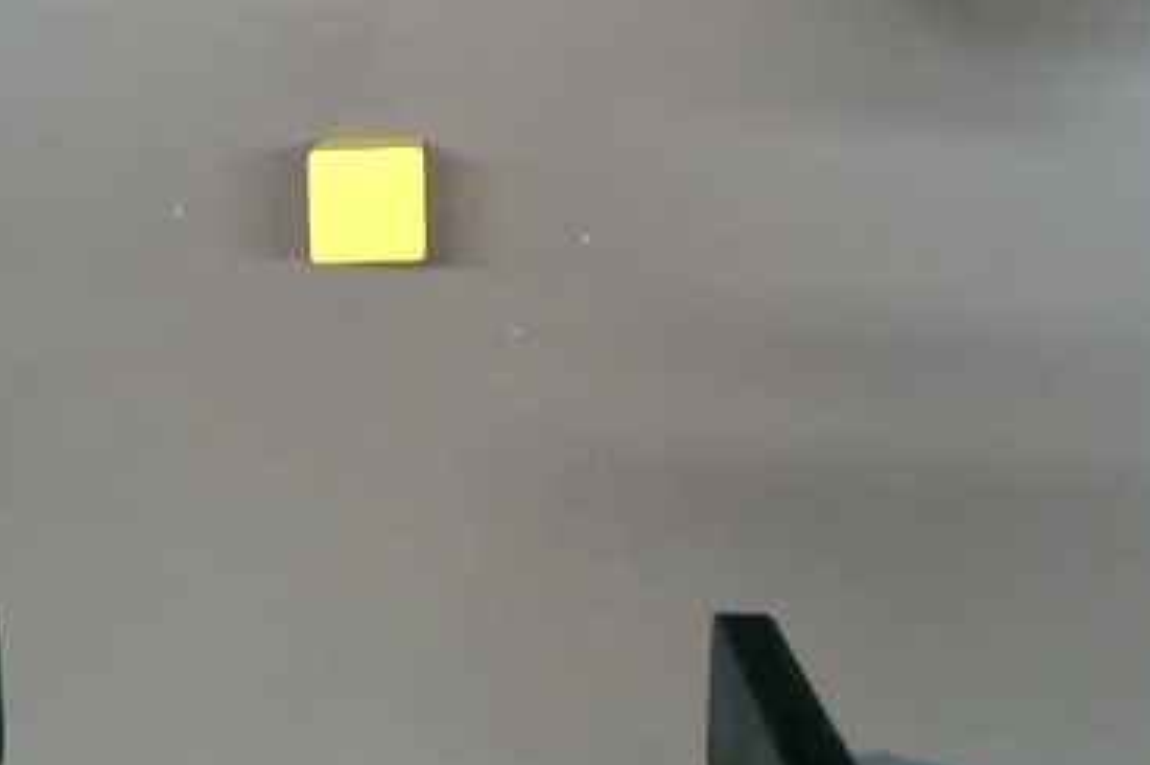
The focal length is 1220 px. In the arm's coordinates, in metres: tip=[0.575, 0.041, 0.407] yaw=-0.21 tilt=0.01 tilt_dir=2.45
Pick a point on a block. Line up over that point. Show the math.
Block: at (365, 183)
Spot straight below the gripper: (417, 245)
Gap right in the image ≈ -0.022 m
Gap up in the image ≈ 0.027 m
Image right, in the arm's axes = (cos(yaw), sin(yaw)) = (cos(-0.21), sin(-0.21)) = (0.978, -0.208)
Image up, in the arm's axes = (-sin(yaw), cos(yaw)) = (0.208, 0.978)
Move = gap right * image right + gap up * image up = -0.022 * (0.978, -0.208) + 0.027 * (0.208, 0.978) = (-0.016, 0.031) m
Goal = tip + move = (0.575, 0.041) + (-0.016, 0.031) = (0.559, 0.072) m
Length of the move = sqrt((-0.016)^2 + 0.031^2) = 0.035 m
Already lined up (within 0.02 m)? 0.035 >= 0.02, so no
